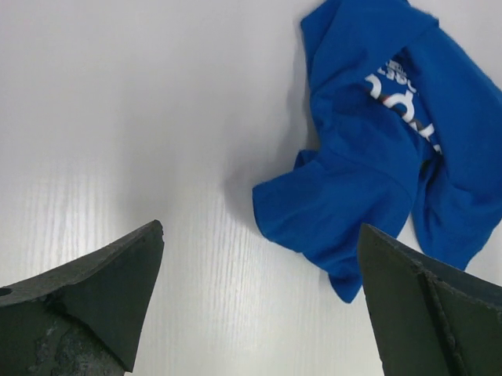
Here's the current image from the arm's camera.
(1) Relative to my gripper, is the blue cloth near (413,157) on the left or the right?
Solution: Looks like right.
